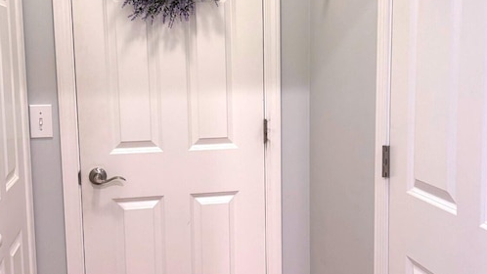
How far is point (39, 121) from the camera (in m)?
2.104
